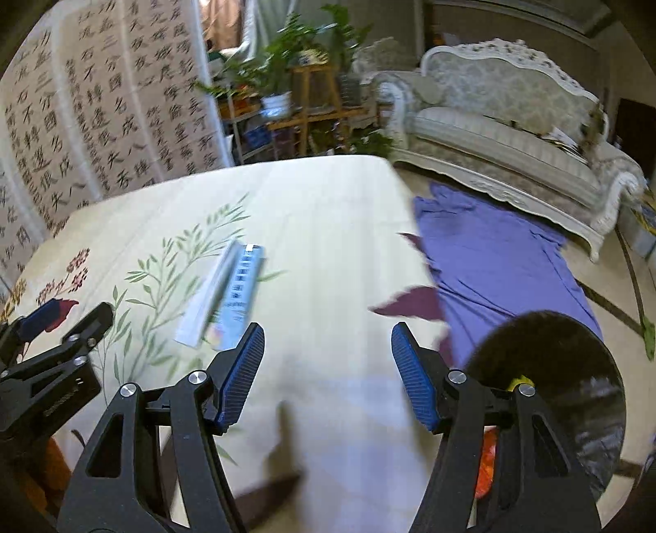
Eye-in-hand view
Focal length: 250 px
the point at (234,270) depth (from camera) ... 18.5 centimetres.
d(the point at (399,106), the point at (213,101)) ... 109.5 centimetres.
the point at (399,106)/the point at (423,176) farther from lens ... The point at (423,176).
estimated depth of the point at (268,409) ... 11.8 centimetres.
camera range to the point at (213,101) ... 88.2 centimetres.
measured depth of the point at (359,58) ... 224.3 centimetres.
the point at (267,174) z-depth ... 32.1 centimetres.
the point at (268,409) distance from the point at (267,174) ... 28.9 centimetres.
